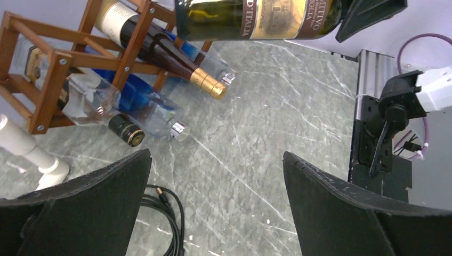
[request] Where would the wine bottle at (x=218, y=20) be in the camera's coordinate system (x right, y down, z forward)? Give x, y, z in millimetres.
[reply] [-7, -120, 252]
